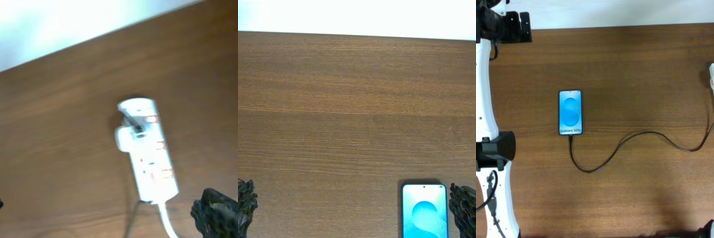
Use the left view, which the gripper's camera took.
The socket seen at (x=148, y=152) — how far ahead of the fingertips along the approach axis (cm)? About 28.1 cm along the axis.
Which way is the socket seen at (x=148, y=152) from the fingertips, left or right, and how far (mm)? My estimate is 95 mm right.
